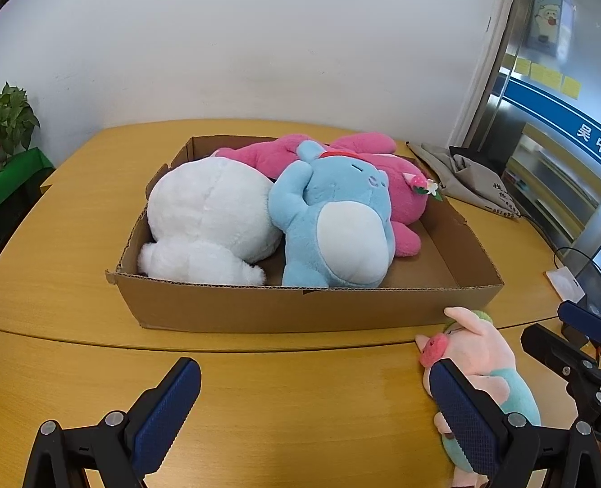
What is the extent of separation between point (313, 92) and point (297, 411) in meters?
0.89

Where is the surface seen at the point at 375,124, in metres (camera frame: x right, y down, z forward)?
(0.264, -0.440, 0.917)

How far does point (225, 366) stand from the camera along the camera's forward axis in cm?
25.0

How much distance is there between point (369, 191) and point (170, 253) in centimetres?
21.8

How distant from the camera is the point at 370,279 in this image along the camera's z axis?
0.941ft

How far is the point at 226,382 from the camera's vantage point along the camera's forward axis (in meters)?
0.24

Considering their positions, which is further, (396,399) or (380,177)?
(380,177)

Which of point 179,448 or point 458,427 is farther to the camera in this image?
point 179,448

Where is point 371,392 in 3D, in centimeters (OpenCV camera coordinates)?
(7.3, 15.2, 24.9)

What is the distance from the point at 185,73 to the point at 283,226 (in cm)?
76.2

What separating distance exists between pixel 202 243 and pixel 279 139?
0.23m

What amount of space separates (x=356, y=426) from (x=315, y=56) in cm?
92.9

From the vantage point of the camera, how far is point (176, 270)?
253mm

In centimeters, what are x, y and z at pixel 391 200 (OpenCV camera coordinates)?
(13.6, -6.9, 40.1)

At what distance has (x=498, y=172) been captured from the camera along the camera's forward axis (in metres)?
0.87

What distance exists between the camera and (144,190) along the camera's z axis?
0.46 metres

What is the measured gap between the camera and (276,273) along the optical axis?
13.55 inches

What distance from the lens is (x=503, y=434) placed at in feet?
0.16

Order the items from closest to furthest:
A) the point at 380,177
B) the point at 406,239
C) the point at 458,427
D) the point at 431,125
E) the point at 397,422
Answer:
the point at 458,427, the point at 397,422, the point at 380,177, the point at 406,239, the point at 431,125

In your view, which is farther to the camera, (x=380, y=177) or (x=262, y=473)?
(x=380, y=177)

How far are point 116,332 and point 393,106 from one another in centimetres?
100.8

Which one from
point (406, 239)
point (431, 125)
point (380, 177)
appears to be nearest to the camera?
point (380, 177)

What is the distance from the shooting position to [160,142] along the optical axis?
63.9cm
